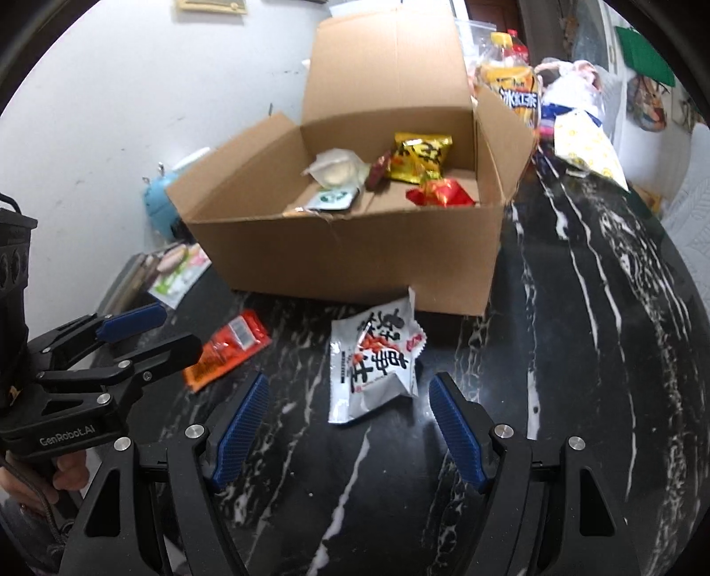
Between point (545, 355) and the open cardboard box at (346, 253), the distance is 145 mm.
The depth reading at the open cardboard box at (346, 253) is 159 mm.
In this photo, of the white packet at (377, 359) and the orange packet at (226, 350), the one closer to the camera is the white packet.
